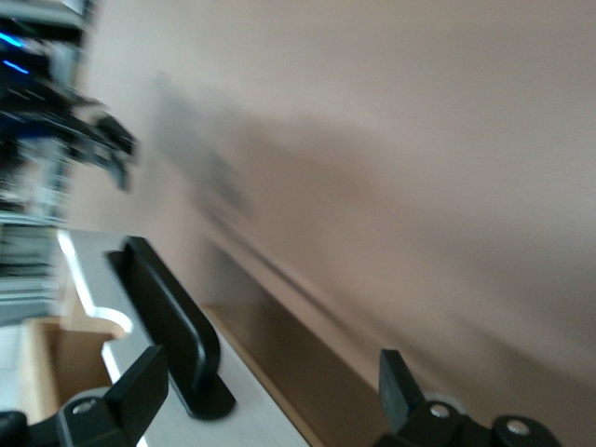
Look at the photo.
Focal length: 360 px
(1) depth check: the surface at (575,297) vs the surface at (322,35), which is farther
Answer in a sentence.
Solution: Of the surface at (575,297) and the surface at (322,35), the one sitting further away is the surface at (322,35).
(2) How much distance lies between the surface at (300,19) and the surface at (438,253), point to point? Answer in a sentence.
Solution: A string stretched from the surface at (300,19) to the surface at (438,253) would measure 0.304 meters.
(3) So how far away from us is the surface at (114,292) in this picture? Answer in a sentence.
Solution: Along the camera's viewing axis, the surface at (114,292) is 0.277 meters out.
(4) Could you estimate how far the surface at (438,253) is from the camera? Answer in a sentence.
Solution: The distance between the lens and the surface at (438,253) is 0.269 meters.
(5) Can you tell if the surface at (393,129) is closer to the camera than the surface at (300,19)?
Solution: yes
